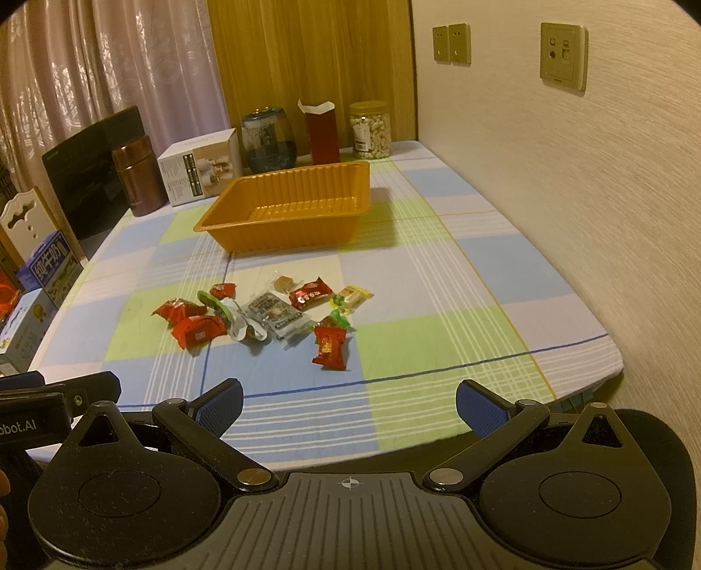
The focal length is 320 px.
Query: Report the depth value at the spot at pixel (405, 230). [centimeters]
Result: 51.0 centimeters, roughly.
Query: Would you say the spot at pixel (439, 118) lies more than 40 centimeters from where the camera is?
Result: yep
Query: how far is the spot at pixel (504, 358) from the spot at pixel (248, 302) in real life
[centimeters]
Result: Estimated: 32.6 centimeters.
